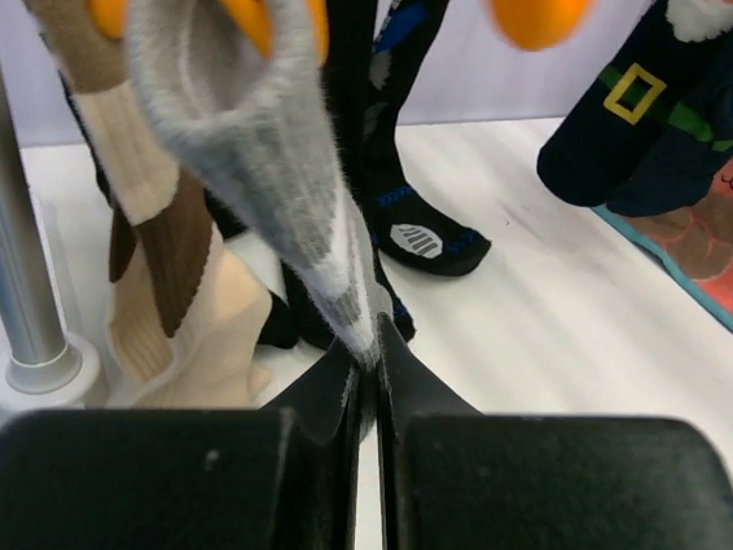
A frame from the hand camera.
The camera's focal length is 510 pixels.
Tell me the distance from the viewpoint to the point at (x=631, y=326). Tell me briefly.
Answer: From the lens, the point at (x=631, y=326) is about 0.435 m away.
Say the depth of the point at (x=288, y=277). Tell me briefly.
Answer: The range from the camera to the point at (x=288, y=277) is 0.388 m.
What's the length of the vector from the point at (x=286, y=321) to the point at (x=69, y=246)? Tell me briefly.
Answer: Between the point at (x=286, y=321) and the point at (x=69, y=246), the distance is 0.182 m.
